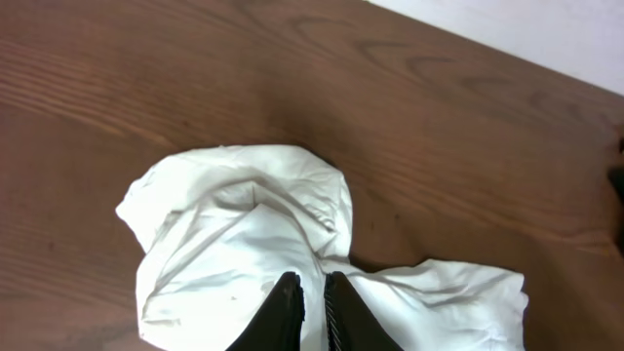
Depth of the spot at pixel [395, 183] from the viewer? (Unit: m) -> Roughly 0.439 meters
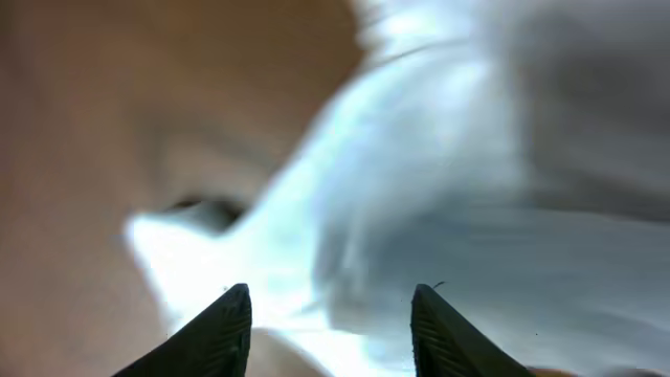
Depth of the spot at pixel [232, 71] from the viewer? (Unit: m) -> Roughly 0.157 meters
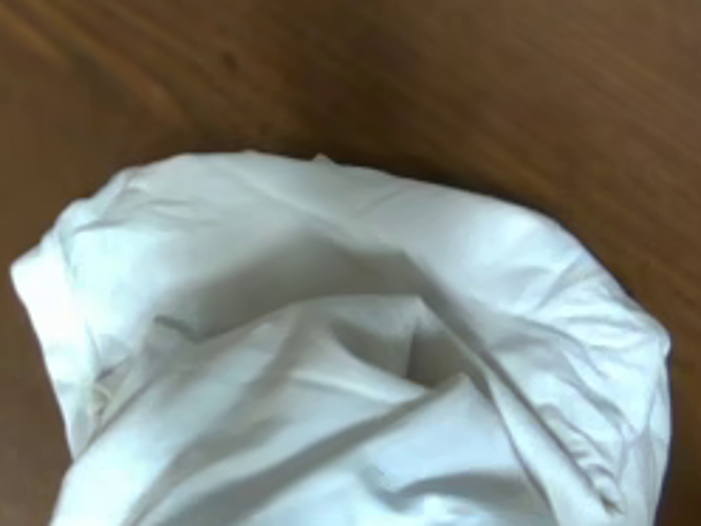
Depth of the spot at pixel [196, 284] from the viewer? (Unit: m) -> Roughly 0.335 meters
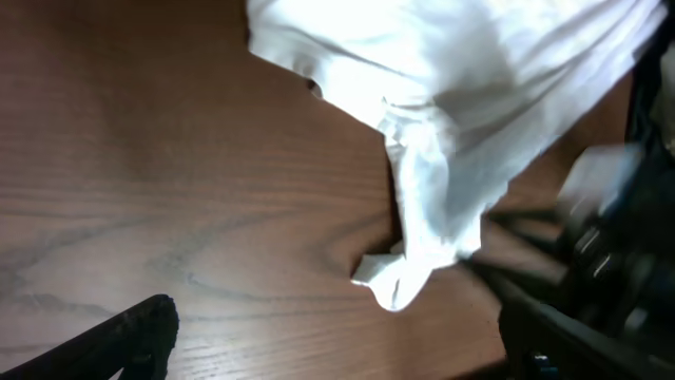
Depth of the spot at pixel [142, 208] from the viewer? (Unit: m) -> Roughly 0.226 meters
